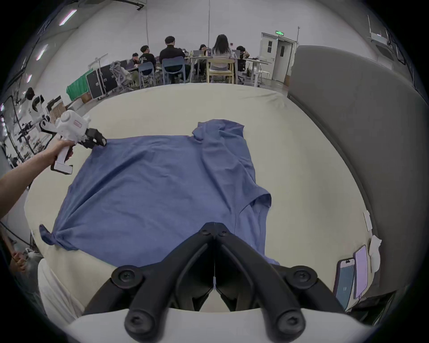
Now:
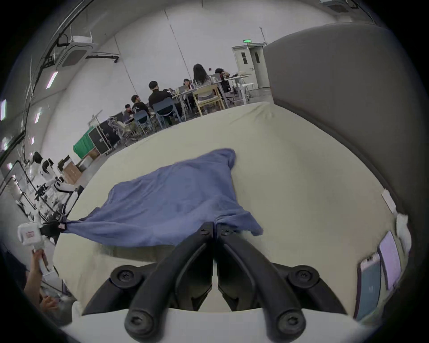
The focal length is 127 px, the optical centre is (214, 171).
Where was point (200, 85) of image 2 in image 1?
[218, 54]
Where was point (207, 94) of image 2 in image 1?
[221, 65]
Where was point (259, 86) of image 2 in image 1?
[273, 78]
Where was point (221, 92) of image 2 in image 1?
[235, 69]
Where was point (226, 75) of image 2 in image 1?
[246, 55]
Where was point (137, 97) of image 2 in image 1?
[147, 48]
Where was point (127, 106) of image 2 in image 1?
[134, 54]
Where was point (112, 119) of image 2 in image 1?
[117, 63]
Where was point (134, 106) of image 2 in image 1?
[142, 56]
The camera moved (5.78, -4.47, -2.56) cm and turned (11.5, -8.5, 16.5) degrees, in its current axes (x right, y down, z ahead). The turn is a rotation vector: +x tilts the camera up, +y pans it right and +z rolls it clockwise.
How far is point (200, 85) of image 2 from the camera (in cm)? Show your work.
In image 1: (218, 54)
Lens distortion: too large to triangulate
Estimated depth ≈ 213.2 cm
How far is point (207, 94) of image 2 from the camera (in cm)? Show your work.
In image 1: (221, 65)
Lens distortion: too large to triangulate
Estimated depth ≈ 234.0 cm
